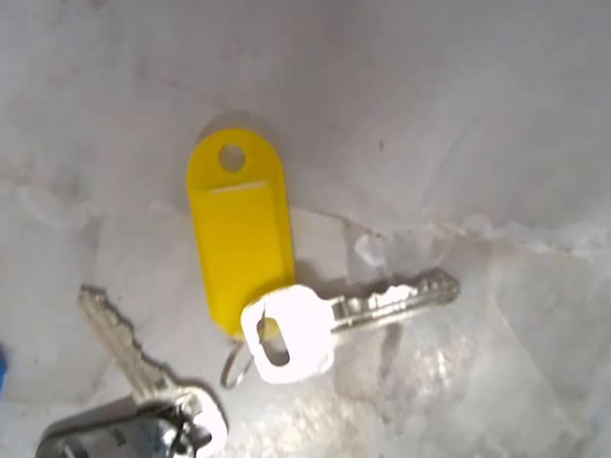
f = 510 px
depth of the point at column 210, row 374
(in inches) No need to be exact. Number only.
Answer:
5
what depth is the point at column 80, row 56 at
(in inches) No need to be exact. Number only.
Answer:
4
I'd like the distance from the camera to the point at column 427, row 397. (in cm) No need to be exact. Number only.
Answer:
13
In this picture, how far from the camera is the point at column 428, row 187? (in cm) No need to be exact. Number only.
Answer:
12
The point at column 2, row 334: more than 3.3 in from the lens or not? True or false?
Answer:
true
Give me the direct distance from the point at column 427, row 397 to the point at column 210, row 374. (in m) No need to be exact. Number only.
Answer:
0.06
